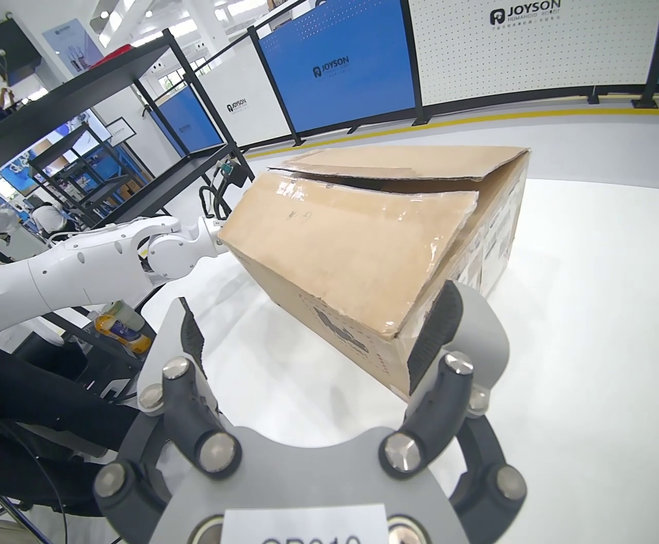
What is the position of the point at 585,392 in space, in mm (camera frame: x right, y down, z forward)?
(260, 109, 219)

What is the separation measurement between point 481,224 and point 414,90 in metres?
2.478

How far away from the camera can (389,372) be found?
9.41 inches

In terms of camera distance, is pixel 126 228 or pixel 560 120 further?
pixel 560 120

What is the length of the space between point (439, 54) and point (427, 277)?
8.057ft

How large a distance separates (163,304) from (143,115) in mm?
3988

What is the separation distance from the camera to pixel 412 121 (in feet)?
7.258

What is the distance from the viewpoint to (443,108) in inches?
78.90

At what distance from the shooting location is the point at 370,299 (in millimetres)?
183

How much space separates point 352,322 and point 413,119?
2.664 m

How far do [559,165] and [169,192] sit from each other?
186.8cm

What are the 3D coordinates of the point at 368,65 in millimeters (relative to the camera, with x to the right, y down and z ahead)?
(459, -1817, 2027)

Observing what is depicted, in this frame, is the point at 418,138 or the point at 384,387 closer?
the point at 384,387

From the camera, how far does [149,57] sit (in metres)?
0.687

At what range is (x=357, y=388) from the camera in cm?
31.1

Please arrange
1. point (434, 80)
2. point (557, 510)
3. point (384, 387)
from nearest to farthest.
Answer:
point (557, 510)
point (384, 387)
point (434, 80)

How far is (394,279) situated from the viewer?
179 millimetres

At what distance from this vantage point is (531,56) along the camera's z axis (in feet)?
4.776

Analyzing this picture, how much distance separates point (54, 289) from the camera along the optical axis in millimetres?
366

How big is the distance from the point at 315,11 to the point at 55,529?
3.574 metres

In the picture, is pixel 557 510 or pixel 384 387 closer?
pixel 557 510

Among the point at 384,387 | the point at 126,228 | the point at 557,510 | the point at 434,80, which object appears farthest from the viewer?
the point at 434,80

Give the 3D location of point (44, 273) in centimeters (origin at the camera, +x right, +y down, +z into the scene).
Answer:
(-39.6, -0.7, 35.4)
